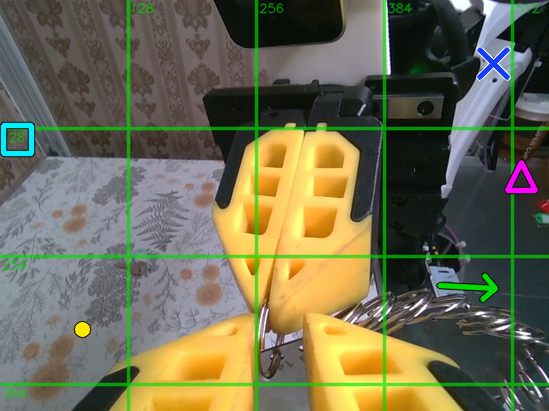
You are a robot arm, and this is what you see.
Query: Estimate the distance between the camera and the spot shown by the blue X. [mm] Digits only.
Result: 390
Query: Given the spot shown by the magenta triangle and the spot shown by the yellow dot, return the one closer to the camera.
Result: spot shown by the yellow dot
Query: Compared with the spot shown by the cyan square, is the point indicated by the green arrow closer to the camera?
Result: yes
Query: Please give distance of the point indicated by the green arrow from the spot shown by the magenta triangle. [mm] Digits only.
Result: 335
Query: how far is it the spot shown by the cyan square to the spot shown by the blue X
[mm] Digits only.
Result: 901
